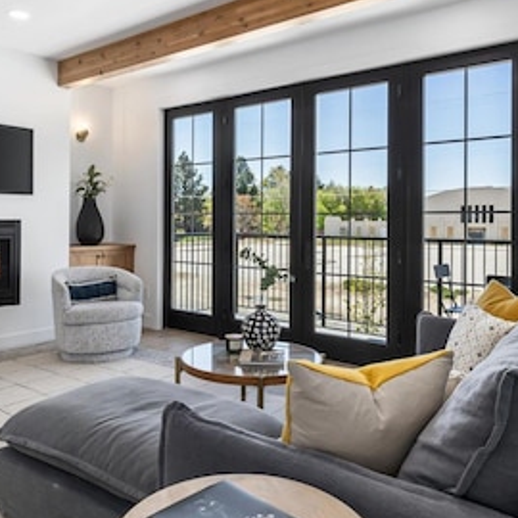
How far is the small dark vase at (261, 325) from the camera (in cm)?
317.2
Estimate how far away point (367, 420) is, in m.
1.29
